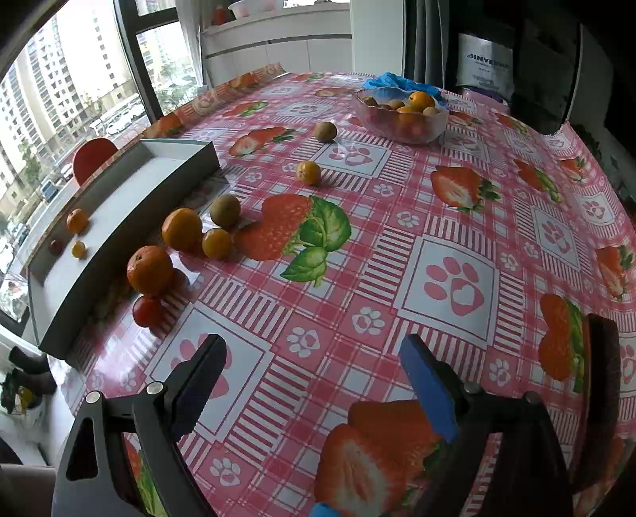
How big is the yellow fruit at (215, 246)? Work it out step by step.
Real span ≈ 2.4 cm
Edge pixels: (213, 259), (220, 228)
Span in the image = √((220 - 213)² + (259 - 228)²) = 32 px
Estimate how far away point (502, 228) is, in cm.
17.5
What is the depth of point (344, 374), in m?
0.129
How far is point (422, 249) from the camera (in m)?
0.169
